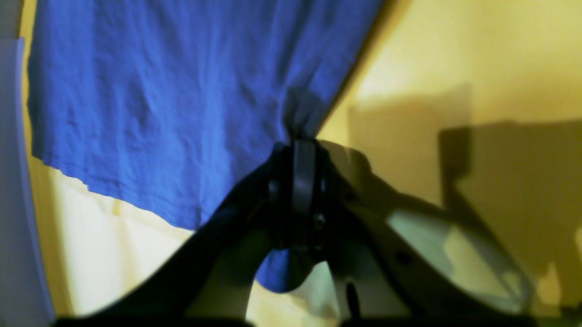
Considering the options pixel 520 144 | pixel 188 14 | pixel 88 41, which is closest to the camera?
pixel 520 144

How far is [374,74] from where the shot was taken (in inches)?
3.97

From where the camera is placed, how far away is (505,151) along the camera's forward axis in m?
0.09

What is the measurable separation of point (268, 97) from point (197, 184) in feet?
0.28

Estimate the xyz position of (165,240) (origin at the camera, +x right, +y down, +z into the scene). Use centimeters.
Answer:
(-10.9, 6.2, 20.5)

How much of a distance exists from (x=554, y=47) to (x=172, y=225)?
23.1cm

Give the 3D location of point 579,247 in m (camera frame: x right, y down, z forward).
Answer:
(0.096, 0.028, 0.081)

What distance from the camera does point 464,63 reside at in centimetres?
8.4

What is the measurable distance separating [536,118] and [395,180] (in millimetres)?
50

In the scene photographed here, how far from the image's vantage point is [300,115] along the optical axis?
114mm

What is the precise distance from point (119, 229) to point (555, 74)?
1.028ft

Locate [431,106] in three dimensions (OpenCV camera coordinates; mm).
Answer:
(51, -23, 93)

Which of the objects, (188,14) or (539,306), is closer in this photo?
(539,306)

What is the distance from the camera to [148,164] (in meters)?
0.19

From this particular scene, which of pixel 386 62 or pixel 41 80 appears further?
pixel 41 80

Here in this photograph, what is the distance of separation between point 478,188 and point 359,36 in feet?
0.24

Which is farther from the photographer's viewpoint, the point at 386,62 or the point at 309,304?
the point at 309,304

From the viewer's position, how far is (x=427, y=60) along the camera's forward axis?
0.296 feet

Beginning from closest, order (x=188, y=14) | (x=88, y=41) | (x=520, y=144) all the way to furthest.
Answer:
(x=520, y=144) < (x=188, y=14) < (x=88, y=41)

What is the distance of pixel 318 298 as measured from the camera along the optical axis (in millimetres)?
143

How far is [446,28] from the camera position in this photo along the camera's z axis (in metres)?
0.09

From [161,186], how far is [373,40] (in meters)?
0.17

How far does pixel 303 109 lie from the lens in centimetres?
11.3
